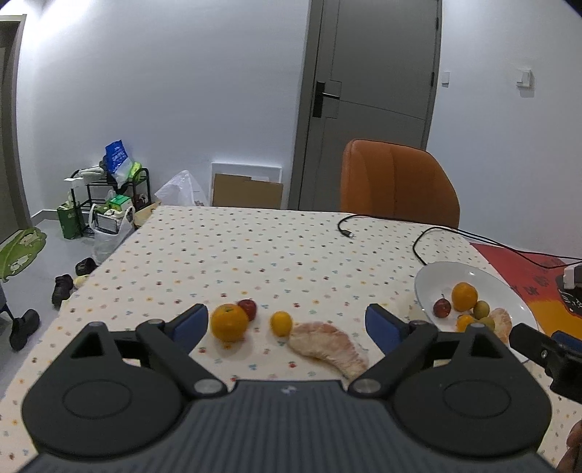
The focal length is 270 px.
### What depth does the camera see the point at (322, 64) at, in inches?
54.3 in.

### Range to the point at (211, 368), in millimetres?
227 mm.

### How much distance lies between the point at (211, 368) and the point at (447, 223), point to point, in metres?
0.806 m.

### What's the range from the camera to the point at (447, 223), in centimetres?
75.7 cm.

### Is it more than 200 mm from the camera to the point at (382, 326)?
No.

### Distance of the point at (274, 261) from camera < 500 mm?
Yes.

